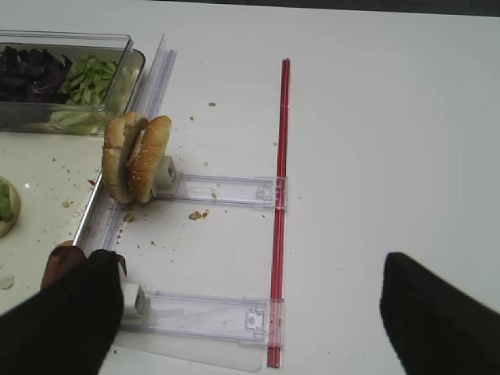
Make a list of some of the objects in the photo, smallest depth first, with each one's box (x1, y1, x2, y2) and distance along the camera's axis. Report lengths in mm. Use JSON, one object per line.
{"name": "red rod", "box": [267, 59, 290, 368], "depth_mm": 312}
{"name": "clear plastic rail", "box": [121, 291, 284, 347], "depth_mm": 327}
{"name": "clear plastic rail", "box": [154, 173, 286, 209], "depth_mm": 407}
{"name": "clear plastic container", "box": [0, 30, 145, 134], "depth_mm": 445}
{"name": "purple lettuce", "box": [0, 47, 72, 104], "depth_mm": 482}
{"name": "clear plastic rail", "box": [134, 34, 177, 119], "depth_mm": 489}

